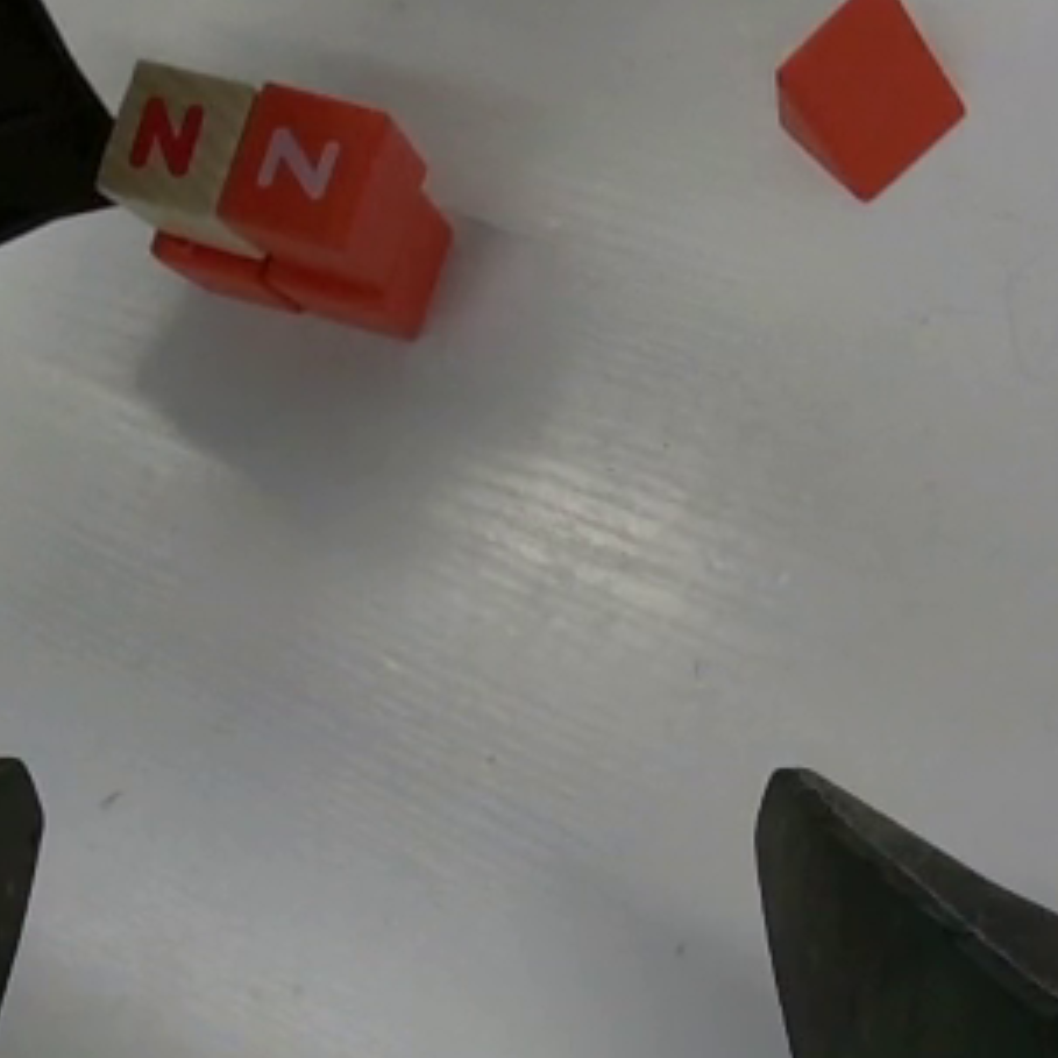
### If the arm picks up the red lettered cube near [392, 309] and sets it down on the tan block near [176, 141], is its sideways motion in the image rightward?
no

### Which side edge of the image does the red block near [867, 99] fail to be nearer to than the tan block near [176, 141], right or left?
left

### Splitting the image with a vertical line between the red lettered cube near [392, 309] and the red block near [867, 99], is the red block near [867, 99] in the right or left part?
right

